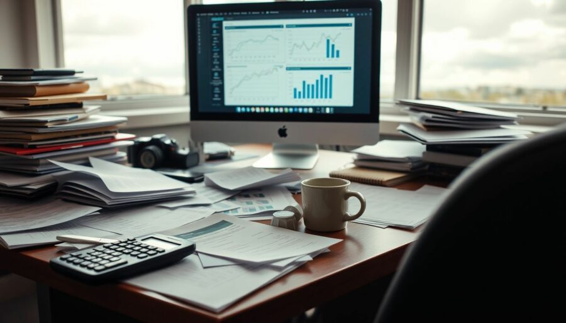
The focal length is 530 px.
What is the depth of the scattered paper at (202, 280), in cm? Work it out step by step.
Edge pixels: (125, 282), (301, 263)
Actual size ≈ 24.0 cm
Size in the image = √((301 - 125)² + (282 - 263)²) = 177 px
Depth = focal length × actual size / size in the image = 530 × 24.0 / 177 = 71.9 cm
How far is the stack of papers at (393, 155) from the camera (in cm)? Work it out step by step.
Edge pixels: (352, 151), (423, 154)
Actual size ≈ 19.8 cm
Size in the image = √((423 - 352)² + (154 - 151)²) = 71 px
Depth = focal length × actual size / size in the image = 530 × 19.8 / 71 = 147.8 cm
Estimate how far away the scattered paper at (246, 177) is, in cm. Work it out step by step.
Edge pixels: (206, 184), (295, 171)
Actual size ≈ 22.1 cm
Size in the image = √((295 - 206)² + (184 - 171)²) = 90 px
Depth = focal length × actual size / size in the image = 530 × 22.1 / 90 = 130.1 cm
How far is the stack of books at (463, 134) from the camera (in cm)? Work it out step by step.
Edge pixels: (398, 125), (528, 136)
Actual size ≈ 34.9 cm
Size in the image = √((528 - 398)² + (136 - 125)²) = 130 px
Depth = focal length × actual size / size in the image = 530 × 34.9 / 130 = 142.3 cm
